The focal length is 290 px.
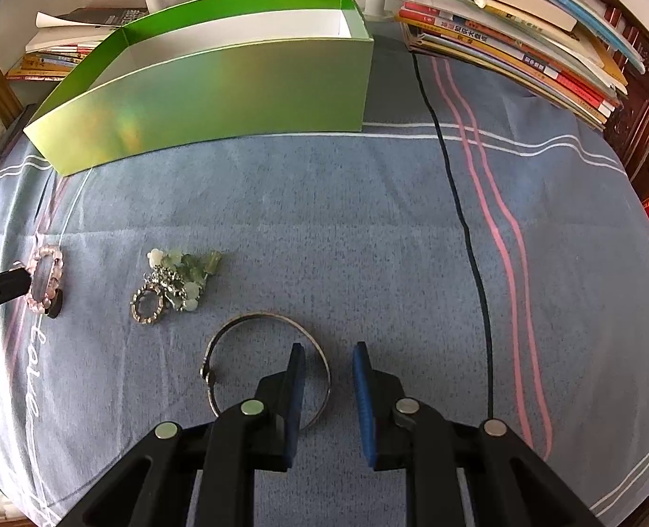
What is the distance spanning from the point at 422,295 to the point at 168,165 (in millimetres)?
185

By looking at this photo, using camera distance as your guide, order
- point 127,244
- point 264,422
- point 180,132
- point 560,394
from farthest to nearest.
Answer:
1. point 180,132
2. point 127,244
3. point 560,394
4. point 264,422

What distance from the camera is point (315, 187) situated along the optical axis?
6.53 inches

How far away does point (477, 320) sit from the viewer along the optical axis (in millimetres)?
132

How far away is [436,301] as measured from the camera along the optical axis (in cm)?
13.7

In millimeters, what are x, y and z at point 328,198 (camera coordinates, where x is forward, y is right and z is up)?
(162, 2, 37)

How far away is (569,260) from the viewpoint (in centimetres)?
14.8

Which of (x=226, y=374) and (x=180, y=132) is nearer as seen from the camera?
(x=226, y=374)

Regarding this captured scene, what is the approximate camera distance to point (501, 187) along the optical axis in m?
0.170

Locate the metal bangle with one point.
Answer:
(266, 363)

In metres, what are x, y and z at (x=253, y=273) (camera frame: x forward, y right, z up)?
(0.143, -0.036, -0.005)

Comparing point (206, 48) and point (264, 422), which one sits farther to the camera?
point (206, 48)

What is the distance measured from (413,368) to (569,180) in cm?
20.9

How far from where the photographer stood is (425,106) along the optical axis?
7.96 inches

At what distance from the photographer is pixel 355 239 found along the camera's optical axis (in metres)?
0.151

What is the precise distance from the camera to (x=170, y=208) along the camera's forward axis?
16.1cm

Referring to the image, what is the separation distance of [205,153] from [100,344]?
14.0 cm

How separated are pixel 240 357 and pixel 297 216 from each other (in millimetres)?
80
